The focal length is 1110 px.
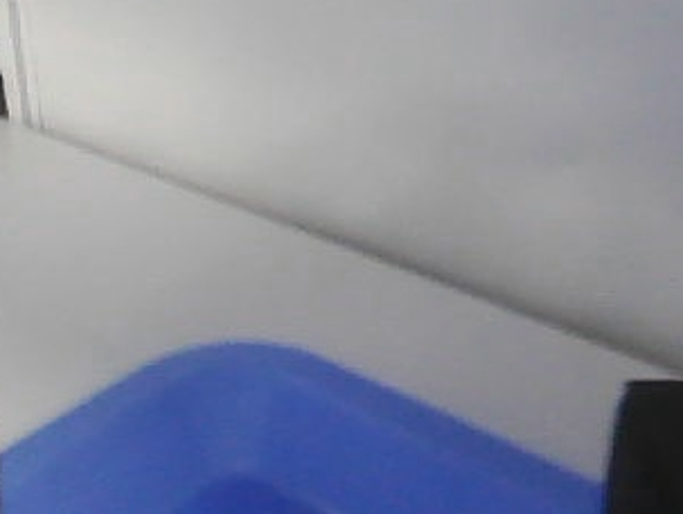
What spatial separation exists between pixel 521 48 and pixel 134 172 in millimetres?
223

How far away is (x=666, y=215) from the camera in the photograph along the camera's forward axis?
1.268 ft

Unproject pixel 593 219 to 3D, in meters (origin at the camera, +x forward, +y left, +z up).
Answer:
(0.406, -0.091, 0.014)

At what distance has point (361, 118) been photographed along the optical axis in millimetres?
459

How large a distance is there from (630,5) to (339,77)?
132 mm

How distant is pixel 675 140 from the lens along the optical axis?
14.74 inches

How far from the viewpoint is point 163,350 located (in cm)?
41.5

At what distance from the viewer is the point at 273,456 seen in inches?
13.06

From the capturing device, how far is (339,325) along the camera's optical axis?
42.5 cm

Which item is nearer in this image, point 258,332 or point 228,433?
point 228,433

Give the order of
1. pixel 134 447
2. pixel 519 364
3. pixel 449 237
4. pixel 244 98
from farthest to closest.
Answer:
pixel 244 98
pixel 449 237
pixel 519 364
pixel 134 447

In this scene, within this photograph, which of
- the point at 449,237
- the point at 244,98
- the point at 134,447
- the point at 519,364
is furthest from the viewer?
the point at 244,98

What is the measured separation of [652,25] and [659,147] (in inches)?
1.63

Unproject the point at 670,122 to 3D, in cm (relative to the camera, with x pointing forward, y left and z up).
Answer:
(37.3, -10.9, 4.5)

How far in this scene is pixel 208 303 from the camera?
444 mm

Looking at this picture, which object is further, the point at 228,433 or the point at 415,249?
the point at 415,249

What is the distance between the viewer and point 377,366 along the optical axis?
401 millimetres

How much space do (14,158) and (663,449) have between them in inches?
20.30

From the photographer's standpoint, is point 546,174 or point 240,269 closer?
point 546,174

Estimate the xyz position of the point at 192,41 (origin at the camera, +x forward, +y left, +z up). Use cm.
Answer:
(50.9, 6.9, 10.0)

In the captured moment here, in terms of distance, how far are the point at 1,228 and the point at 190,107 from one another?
4.07 inches

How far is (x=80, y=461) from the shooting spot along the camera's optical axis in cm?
29.9

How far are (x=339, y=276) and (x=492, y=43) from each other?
0.113 metres
